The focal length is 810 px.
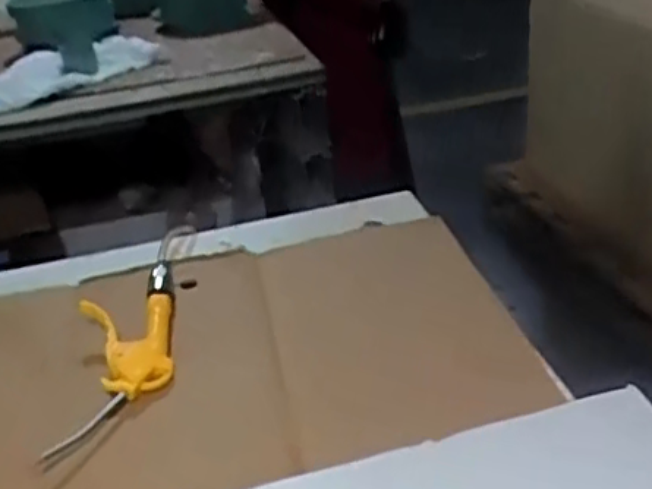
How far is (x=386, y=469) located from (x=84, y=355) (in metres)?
0.327

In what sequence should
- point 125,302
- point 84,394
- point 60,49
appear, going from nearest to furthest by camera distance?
point 84,394 < point 125,302 < point 60,49

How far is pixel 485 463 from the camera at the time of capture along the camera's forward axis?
0.596 meters

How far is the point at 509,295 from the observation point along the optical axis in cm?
207.8

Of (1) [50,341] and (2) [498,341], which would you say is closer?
(1) [50,341]

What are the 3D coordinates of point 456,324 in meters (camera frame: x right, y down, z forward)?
(0.146, 0.089, 0.907)

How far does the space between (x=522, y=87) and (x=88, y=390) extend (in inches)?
84.24

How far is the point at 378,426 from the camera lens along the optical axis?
3.343ft

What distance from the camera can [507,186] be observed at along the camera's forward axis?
7.608 ft

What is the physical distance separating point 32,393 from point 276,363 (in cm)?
33.8

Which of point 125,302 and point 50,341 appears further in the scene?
point 125,302

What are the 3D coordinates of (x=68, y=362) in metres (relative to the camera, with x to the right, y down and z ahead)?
(-0.233, 0.107, 0.747)

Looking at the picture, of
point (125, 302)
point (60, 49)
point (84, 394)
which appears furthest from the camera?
point (60, 49)

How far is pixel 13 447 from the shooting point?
2.362 feet

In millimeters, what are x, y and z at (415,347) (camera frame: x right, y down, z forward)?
(104, 120, 942)

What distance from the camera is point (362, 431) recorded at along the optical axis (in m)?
1.024

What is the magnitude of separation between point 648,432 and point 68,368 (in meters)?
0.495

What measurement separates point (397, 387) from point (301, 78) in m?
0.609

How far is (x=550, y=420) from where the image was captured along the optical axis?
59.5cm

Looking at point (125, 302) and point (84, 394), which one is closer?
point (84, 394)

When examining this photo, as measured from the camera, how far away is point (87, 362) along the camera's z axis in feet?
2.512

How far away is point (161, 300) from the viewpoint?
2.585 ft

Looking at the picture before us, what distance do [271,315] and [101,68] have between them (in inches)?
32.14
